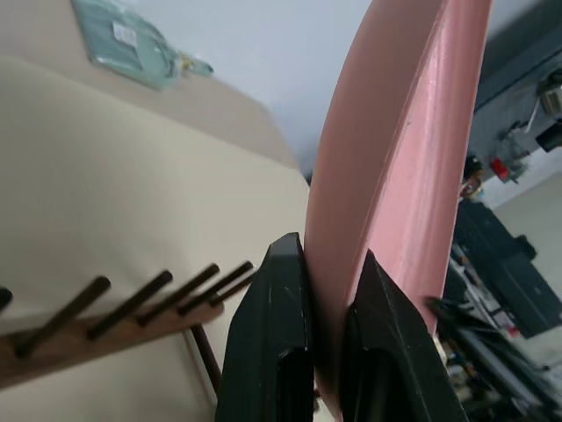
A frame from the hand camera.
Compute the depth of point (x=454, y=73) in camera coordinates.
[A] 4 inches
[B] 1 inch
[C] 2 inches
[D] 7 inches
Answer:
[D] 7 inches
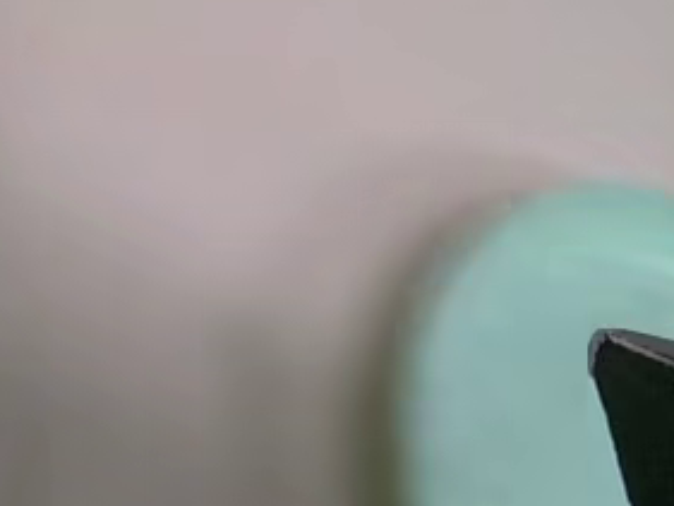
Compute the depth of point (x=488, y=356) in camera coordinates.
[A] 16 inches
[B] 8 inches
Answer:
[B] 8 inches
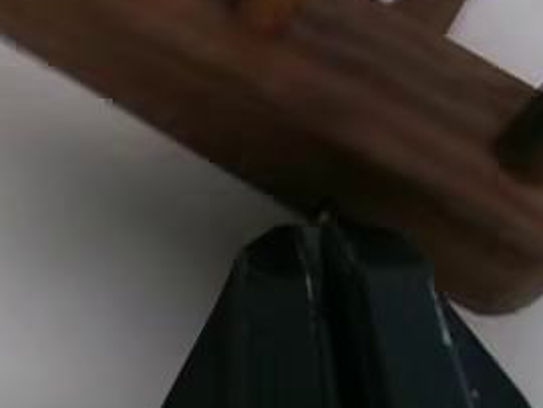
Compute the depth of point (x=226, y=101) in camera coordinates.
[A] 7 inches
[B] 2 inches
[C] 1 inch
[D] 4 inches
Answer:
[D] 4 inches
